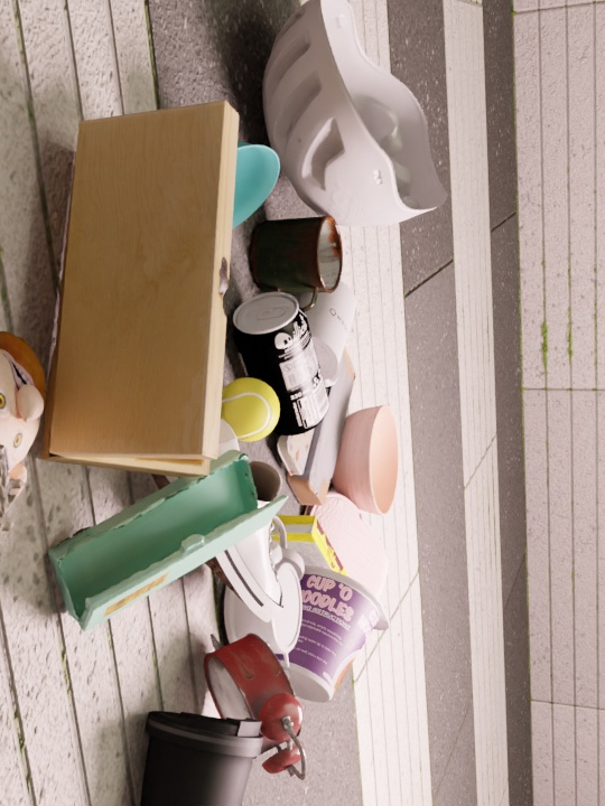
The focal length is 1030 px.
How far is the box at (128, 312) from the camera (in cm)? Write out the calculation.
Opposite edges: (166, 108), (130, 469)
Physical span across the line of sight: about 26.9 cm
Apparent span = sqrt((166 - 130)^2 + (469 - 108)^2) = 363 px
Distance = focal length * physical span / apparent span = 1030 * 26.9 / 363 = 76.3 cm
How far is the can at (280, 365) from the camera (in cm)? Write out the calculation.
Opposite edges: (259, 293), (302, 433)
Physical span across the line of sight: about 15.8 cm
Apparent span = sqrt((302 - 259)^2 + (433 - 293)^2) = 146 px
Distance = focal length * physical span / apparent span = 1030 * 15.8 / 146 = 111.5 cm
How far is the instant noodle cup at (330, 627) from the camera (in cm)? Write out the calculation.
Opposite edges: (322, 568), (322, 702)
Physical span across the line of sight: about 15.7 cm
Apparent span = 702 - 568 = 134 px
Distance = focal length * physical span / apparent span = 1030 * 15.7 / 134 = 120.7 cm
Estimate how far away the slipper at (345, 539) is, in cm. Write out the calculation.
Opposite edges: (330, 491), (380, 599)
Physical span across the line of sight: about 15.7 cm
Apparent span = sqrt((380 - 330)^2 + (599 - 491)^2) = 119 px
Distance = focal length * physical span / apparent span = 1030 * 15.7 / 119 = 135.9 cm
